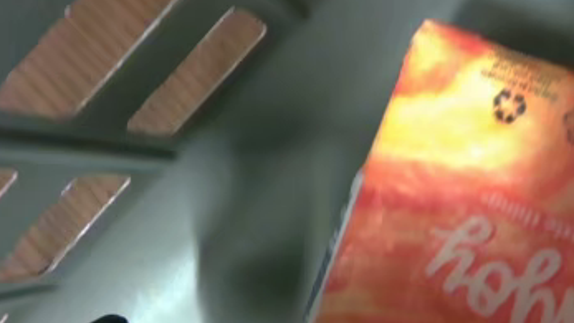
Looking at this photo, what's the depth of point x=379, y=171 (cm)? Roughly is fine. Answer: 8
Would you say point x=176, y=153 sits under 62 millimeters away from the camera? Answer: no
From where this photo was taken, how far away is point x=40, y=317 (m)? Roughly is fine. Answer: 0.12
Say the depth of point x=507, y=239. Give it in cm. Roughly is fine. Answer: 7
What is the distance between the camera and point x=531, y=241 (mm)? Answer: 72
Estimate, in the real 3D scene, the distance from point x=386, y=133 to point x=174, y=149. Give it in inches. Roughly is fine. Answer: 2
